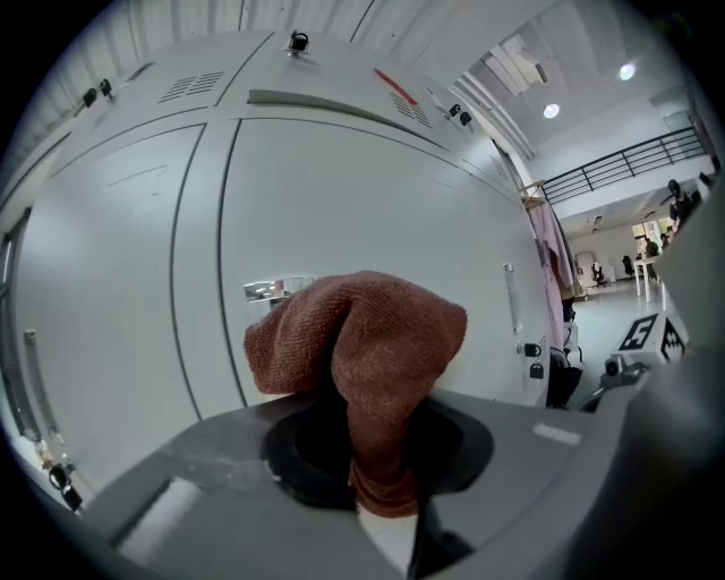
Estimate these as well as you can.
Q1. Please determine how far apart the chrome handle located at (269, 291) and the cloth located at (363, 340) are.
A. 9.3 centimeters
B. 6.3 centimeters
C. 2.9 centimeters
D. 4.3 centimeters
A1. B.

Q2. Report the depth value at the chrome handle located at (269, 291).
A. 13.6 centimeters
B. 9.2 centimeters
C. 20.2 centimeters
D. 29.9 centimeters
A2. B.

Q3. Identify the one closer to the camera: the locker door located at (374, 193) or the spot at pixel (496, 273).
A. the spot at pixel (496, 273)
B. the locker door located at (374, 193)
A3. B.

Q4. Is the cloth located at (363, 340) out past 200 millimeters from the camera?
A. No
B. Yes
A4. A.

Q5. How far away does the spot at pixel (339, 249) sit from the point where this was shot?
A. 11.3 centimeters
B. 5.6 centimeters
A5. A.

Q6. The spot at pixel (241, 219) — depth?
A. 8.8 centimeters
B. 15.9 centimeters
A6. A.

